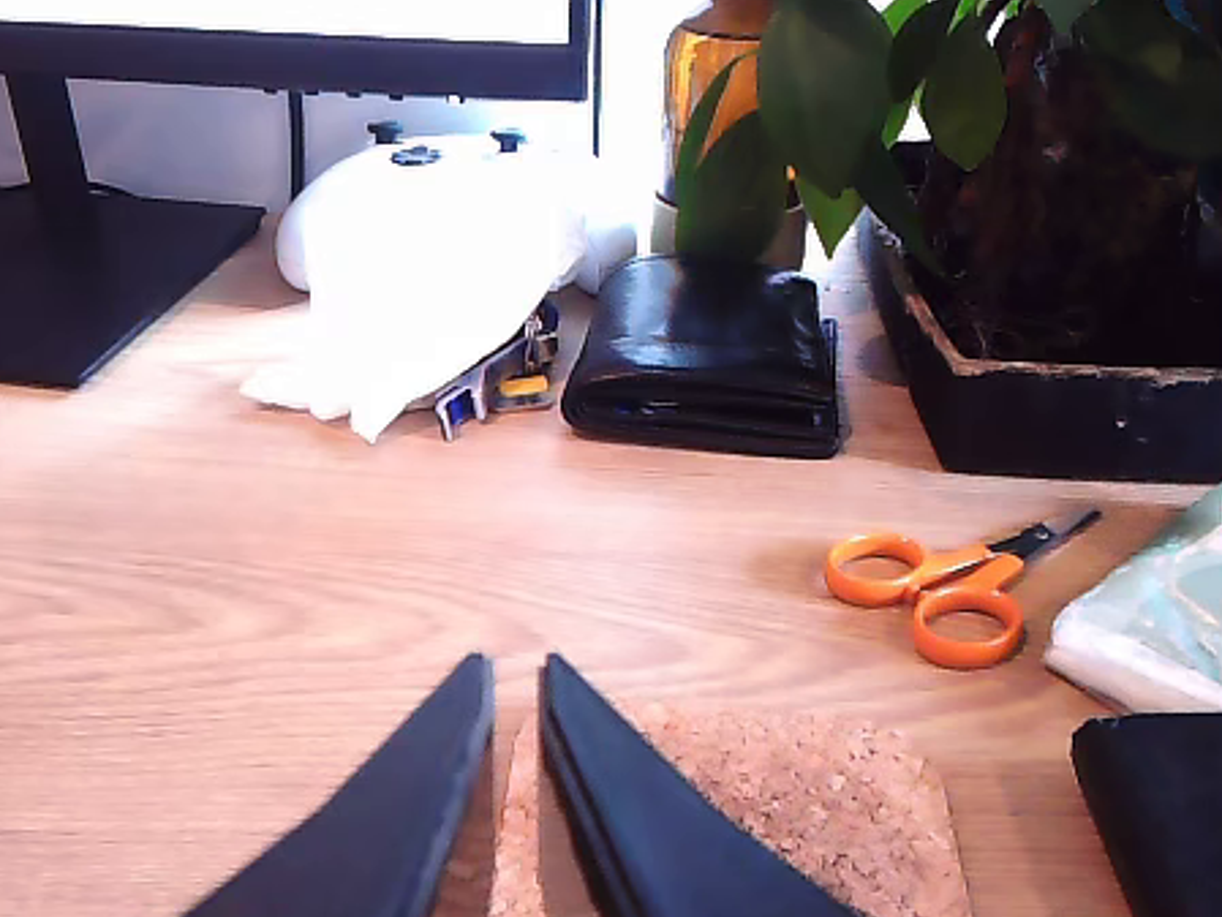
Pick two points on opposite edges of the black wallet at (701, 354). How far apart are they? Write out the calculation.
Actual size ≈ 8.6 cm
Edge pixels: (587, 342), (833, 369)
Apparent size = √((833 − 587)² + (369 − 342)²) = 247 px
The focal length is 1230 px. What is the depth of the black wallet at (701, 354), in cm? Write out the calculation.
Distance = focal length × actual size / apparent size = 1230 × 8.6 / 247 = 42.8 cm
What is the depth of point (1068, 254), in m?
0.44
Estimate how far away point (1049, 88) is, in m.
0.40
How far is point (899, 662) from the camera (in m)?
0.33
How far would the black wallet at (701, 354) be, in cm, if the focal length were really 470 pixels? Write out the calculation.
Distance = focal length × actual size / apparent size = 470 × 8.6 / 247 = 16.4 cm
